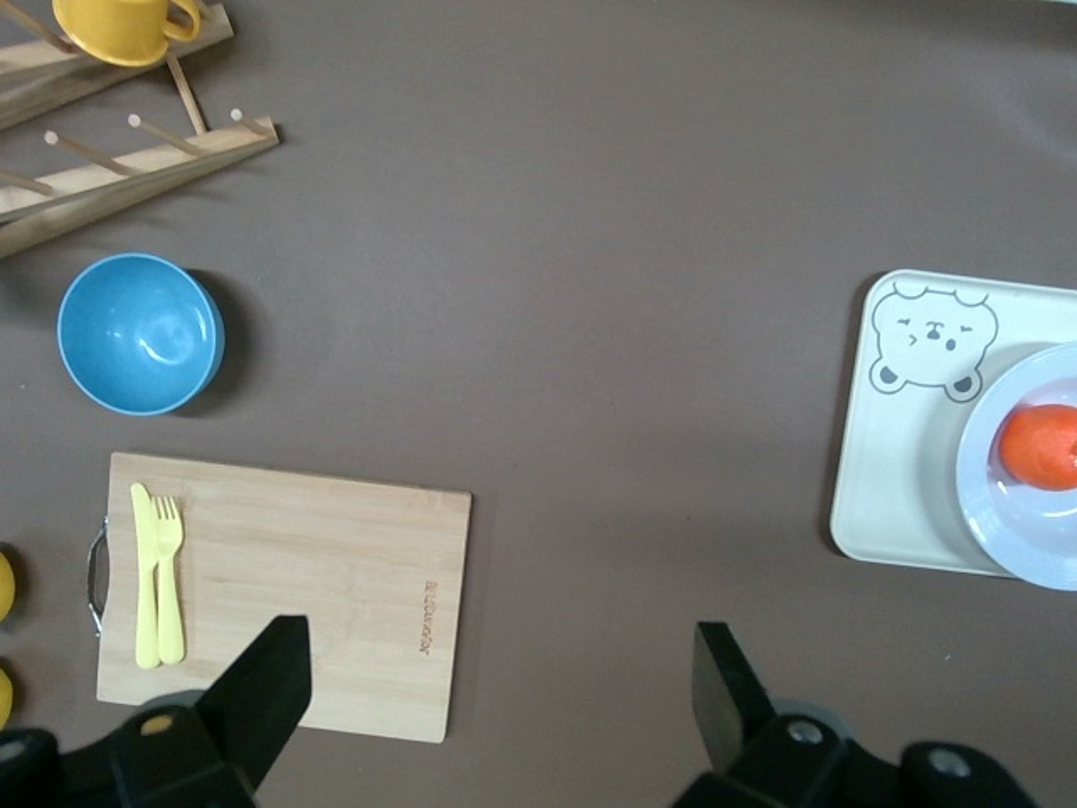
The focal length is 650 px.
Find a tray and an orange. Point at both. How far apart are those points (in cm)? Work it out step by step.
Tray: at (939, 335), depth ≈ 58.7 cm
Orange: at (1037, 441), depth ≈ 55.2 cm
Gap in the image plane ≈ 11.4 cm
Depth gap = 58.7 - 55.2 = 3.5 cm
Straight-line distance = √(gap in the image plane² + depth gap²) = √(11.4² + 3.5²) = 11.9 cm
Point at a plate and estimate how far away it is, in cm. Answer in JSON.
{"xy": [1022, 526], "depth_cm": 59.7}
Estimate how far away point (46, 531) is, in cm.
60.5
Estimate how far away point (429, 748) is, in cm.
61.8
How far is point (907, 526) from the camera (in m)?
0.596
